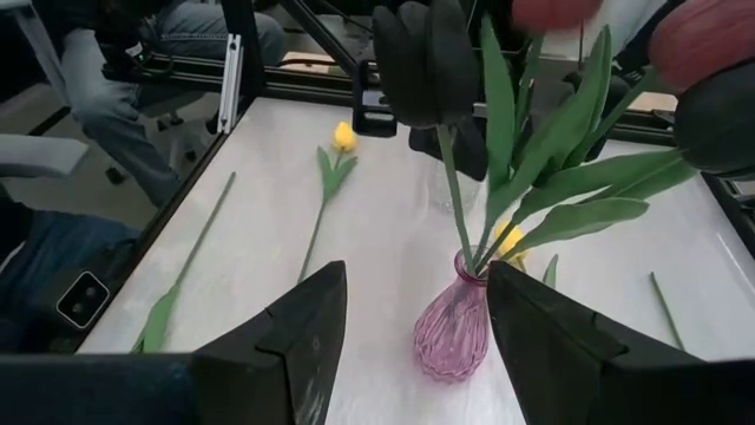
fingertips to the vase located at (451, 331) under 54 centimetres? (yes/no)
Yes
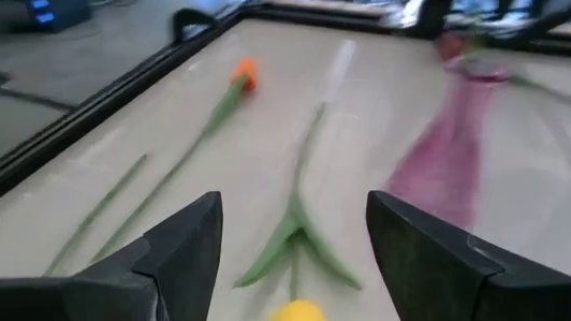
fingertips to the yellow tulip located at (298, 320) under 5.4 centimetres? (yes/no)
No
